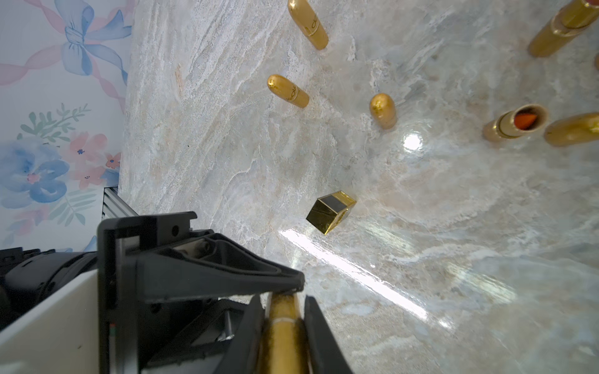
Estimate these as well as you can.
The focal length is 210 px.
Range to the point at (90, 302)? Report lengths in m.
Approximately 0.095 m.
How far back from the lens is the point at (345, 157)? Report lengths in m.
Estimated at 0.245 m.
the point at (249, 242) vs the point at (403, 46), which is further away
The point at (249, 242) is the more distant one.
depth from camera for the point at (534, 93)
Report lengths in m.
I'd estimate 0.167 m.
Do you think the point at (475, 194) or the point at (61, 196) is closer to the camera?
The point at (475, 194) is closer.
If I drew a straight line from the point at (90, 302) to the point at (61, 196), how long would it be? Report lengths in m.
roughly 0.618 m
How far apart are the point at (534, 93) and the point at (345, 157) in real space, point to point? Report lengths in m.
Straight line: 0.155 m.
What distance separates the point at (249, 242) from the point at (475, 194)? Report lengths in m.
It's about 0.279 m.
